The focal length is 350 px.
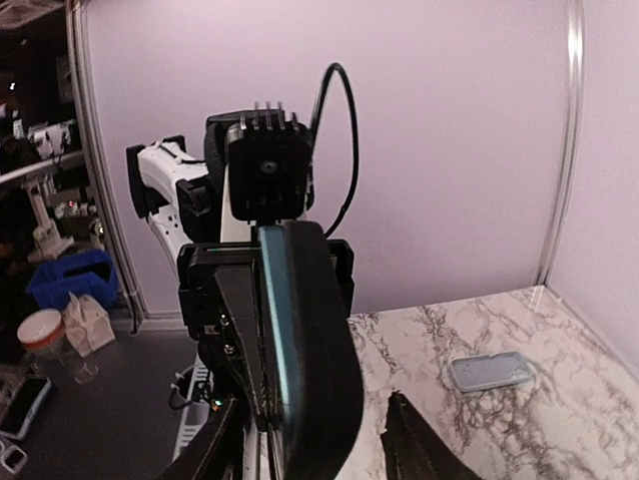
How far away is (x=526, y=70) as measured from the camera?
59.9cm

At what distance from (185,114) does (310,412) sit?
2.012 feet

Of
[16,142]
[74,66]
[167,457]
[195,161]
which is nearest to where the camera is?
[195,161]

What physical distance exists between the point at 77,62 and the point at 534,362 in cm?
103.8

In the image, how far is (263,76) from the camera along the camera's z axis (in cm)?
55.9

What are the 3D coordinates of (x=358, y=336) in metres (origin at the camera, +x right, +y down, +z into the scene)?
(0.077, 0.191, 0.669)

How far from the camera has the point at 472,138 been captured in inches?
25.68

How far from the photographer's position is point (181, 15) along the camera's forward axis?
1.608 ft

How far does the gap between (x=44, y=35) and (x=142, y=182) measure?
51.8 centimetres

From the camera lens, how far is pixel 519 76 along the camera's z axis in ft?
1.977

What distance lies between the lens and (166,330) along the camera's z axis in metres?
0.686

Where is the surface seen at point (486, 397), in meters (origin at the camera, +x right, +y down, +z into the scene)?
(0.282, 0.264, 0.494)

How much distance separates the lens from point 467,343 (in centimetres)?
61.8

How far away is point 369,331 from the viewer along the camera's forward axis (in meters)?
0.677

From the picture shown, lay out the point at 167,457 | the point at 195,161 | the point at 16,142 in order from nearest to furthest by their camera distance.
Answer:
1. the point at 195,161
2. the point at 167,457
3. the point at 16,142

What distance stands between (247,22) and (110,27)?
267mm

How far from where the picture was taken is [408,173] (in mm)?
668

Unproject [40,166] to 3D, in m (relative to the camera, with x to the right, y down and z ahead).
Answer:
(-0.651, -0.171, 0.611)

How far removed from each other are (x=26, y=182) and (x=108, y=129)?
0.311 metres

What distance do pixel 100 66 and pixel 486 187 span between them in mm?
834

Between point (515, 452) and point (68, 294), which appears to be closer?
point (515, 452)

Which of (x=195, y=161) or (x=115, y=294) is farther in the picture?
(x=115, y=294)
